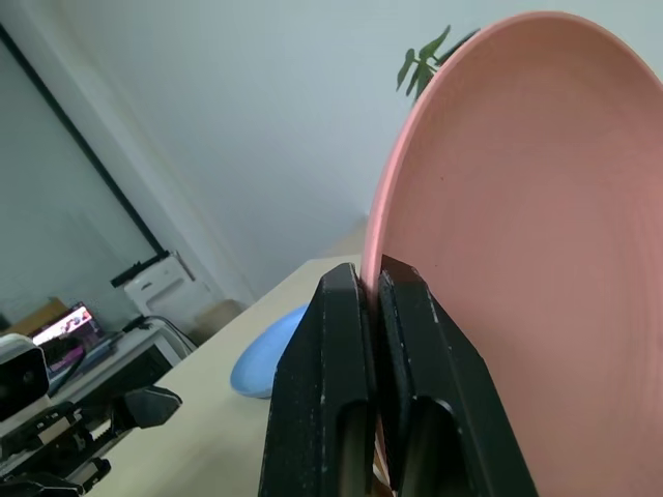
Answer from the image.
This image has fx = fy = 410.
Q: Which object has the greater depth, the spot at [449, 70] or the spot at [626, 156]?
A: the spot at [626, 156]
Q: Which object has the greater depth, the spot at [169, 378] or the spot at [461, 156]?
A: the spot at [169, 378]
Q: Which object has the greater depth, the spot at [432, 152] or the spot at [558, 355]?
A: the spot at [558, 355]
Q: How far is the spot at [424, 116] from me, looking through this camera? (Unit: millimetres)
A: around 99mm
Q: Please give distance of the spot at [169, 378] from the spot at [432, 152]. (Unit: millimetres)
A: around 745mm
